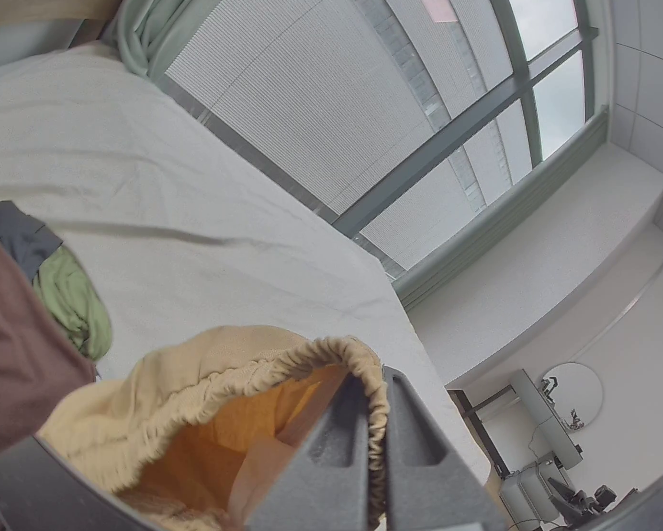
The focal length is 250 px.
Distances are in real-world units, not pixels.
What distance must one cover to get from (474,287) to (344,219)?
1.315 meters

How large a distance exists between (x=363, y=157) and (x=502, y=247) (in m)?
1.523

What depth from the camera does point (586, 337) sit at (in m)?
1.584

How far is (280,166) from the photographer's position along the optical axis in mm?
1279

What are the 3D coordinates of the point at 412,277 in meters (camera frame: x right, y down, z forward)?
(0.649, 0.101, 1.940)

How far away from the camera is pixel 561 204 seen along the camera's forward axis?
1615 mm

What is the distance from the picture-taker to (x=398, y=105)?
1.176 m

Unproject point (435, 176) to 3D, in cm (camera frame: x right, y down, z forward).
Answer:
(67.4, -58.2, 146.0)

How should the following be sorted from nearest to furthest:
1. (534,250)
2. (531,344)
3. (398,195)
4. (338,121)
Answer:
1. (338,121)
2. (398,195)
3. (534,250)
4. (531,344)

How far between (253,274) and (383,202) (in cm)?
105.5

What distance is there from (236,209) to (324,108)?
0.747m

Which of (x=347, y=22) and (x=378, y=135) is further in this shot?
(x=378, y=135)

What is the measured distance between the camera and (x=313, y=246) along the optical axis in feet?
3.485

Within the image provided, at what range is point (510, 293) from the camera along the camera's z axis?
1.740 metres

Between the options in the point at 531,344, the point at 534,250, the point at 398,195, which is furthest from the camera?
the point at 531,344

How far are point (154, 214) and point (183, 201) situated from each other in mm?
115

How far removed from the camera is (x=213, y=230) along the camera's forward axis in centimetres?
61.2

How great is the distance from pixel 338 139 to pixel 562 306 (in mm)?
2221

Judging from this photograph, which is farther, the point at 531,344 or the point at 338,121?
the point at 531,344

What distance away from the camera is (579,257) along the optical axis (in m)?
1.420

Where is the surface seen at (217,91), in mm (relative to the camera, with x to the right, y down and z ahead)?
(-540, -753, 919)

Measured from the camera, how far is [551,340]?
70.77 inches

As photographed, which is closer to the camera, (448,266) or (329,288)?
(329,288)
